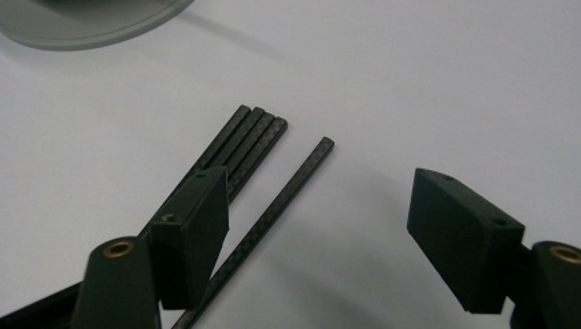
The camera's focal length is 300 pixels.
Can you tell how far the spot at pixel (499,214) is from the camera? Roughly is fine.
3 inches.

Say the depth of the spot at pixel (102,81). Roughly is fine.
7 inches.

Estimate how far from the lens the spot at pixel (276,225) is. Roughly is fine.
5 inches.

